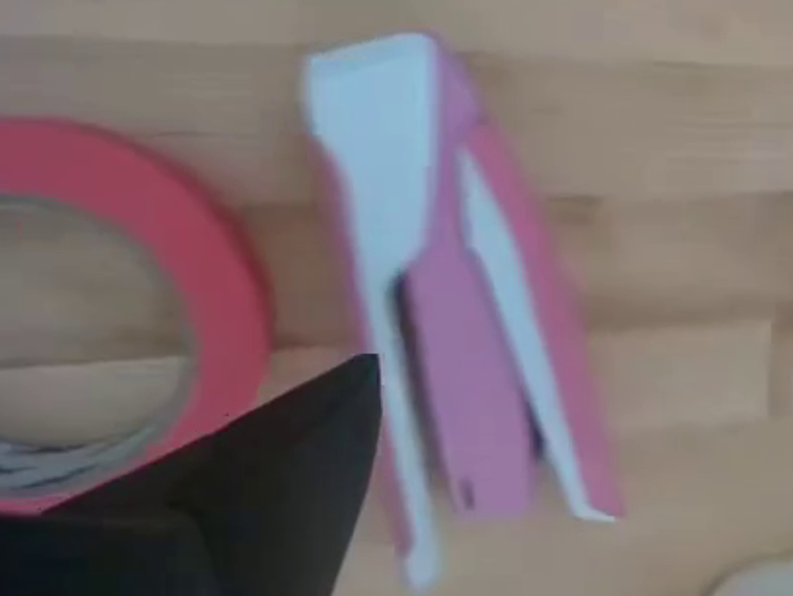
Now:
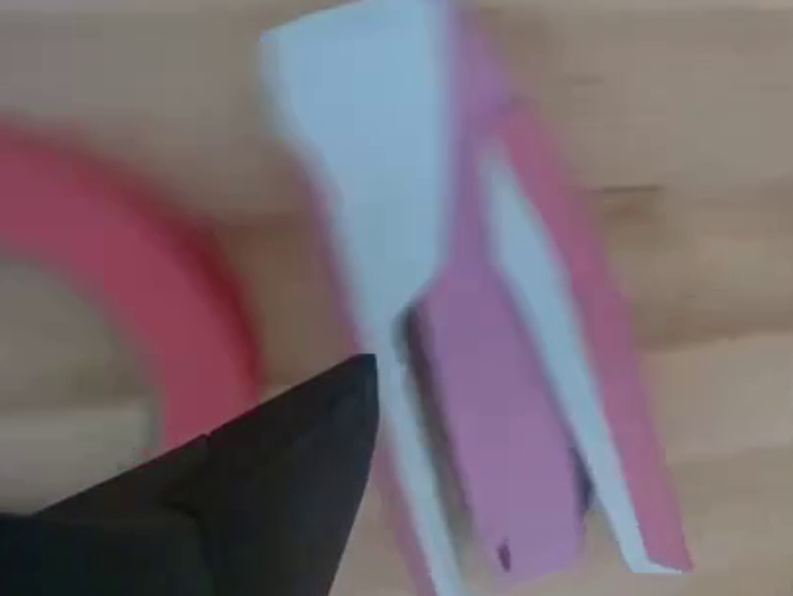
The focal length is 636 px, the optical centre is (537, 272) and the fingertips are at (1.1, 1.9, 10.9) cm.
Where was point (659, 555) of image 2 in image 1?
[598, 504]
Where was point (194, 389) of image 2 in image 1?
[227, 336]
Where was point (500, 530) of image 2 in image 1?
[466, 471]
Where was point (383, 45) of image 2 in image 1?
[390, 74]
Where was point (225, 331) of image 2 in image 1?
[251, 297]
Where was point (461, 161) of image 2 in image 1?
[443, 165]
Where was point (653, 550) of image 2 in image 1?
[593, 499]
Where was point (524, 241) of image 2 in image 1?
[491, 231]
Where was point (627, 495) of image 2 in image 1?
[572, 448]
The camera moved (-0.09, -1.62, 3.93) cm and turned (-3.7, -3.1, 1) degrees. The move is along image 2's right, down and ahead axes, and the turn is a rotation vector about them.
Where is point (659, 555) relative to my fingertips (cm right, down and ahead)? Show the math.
Same point in image 1: (598, 504)
Lens distortion: small
With the camera's turn undone = (598, 504) rotated by (3.7, 3.1, -1) degrees = (635, 458)
Disparity in y = 458 − 555 = -97 px
Pixels from centre = 458 − 272 = 186 px
Depth = (focal length × move down − pixels from centre × move ahead) / disparity = (636 × (-1.62) − 186 × 3.93) / (-97) = (-1030.32 − 730.98) / (-97) = -1761.3 / (-97) = 18.2 cm
Right of the camera = (x − centre x) × depth / focal length = (659 − 537) × 18.2 / 636 = 3.5 cm
Down from the camera = (y − centre y) × depth / focal length = (555 − 272) × 18.2 / 636 = 8.1 cm
Offset = (right, down, depth) − fingertips = (3.5, 8.1, 18.2) − (1.1, 1.9, 10.9) = (2.4, 6.2, 7.3) cm
Would the fingertips close on that exact spot? no
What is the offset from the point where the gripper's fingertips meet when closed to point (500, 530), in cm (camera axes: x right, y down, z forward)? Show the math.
Same point in image 1: (466, 471)
Lens distortion: small
With the camera's turn undone = (466, 471) rotated by (3.7, 3.1, -1) degrees = (505, 427)
Disparity in y = 427 − 530 = -103 px
Pixels from centre = 427 − 272 = 155 px
Depth = (focal length × move down − pixels from centre × move ahead) / disparity = (636 × (-1.62) − 155 × 3.93) / (-103) = (-1030.32 − 609.15) / (-103) = -1639.47 / (-103) = 15.9 cm
Right of the camera = (x − centre x) × depth / focal length = (500 − 537) × 15.9 / 636 = -0.9 cm
Down from the camera = (y − centre y) × depth / focal length = (530 − 272) × 15.9 / 636 = 6.4 cm
Offset = (right, down, depth) − fingertips = (-0.9, 6.4, 15.9) − (1.1, 1.9, 10.9) = (-2.0, 4.5, 5.0) cm
Would the fingertips close on that exact spot? no
